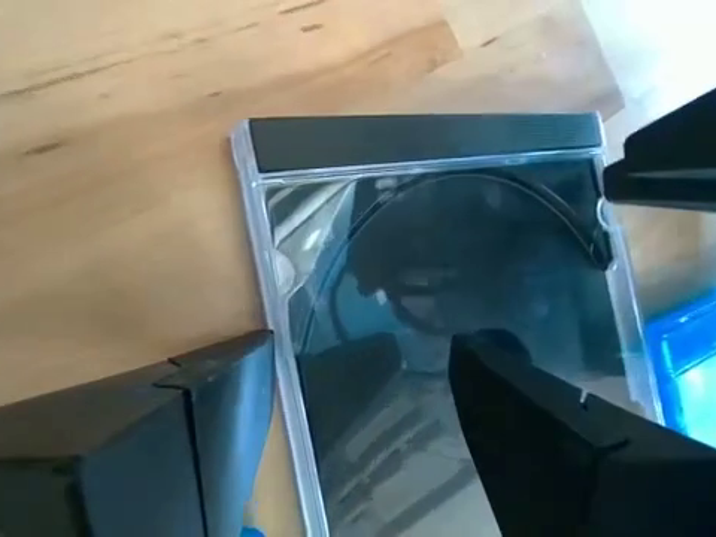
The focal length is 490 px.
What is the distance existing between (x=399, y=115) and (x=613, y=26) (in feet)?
0.371

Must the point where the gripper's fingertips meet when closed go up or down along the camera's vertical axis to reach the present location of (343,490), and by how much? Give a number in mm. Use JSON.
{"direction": "down", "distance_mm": 30}

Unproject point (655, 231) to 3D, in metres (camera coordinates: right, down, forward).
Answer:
(0.106, -0.013, 0.182)

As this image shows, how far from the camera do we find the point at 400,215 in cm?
12.1

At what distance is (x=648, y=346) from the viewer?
171 mm

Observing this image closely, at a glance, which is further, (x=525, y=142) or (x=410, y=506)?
(x=525, y=142)

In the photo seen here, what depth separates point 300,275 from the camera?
0.348ft

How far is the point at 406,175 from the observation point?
12.3 cm

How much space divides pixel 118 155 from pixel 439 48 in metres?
0.089

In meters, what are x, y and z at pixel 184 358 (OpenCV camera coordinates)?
(-0.030, 0.016, 0.081)

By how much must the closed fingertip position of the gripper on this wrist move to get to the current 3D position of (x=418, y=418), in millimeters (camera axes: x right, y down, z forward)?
(12, 17, 10)

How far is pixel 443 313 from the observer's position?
0.410ft

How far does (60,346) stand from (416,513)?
0.282ft

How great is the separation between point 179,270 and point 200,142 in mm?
27

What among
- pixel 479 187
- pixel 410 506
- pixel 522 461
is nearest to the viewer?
pixel 522 461

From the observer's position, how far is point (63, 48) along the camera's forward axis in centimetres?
8.6

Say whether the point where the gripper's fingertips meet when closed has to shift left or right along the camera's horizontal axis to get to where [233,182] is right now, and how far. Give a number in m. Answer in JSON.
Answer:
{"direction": "left", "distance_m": 0.028}

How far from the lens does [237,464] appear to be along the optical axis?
2.98 inches

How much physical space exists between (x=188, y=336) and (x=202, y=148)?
1.51 inches

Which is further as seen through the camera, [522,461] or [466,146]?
[466,146]

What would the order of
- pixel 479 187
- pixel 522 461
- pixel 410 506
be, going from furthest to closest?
pixel 479 187, pixel 410 506, pixel 522 461

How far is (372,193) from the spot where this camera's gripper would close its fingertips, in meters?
0.038

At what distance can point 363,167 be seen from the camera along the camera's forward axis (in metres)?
0.116

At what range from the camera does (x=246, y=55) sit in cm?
10.5

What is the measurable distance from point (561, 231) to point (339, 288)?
0.254 ft

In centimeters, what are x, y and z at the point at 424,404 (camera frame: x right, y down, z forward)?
(1.6, 3.3, 12.0)

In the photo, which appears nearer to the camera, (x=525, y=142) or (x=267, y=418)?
(x=267, y=418)
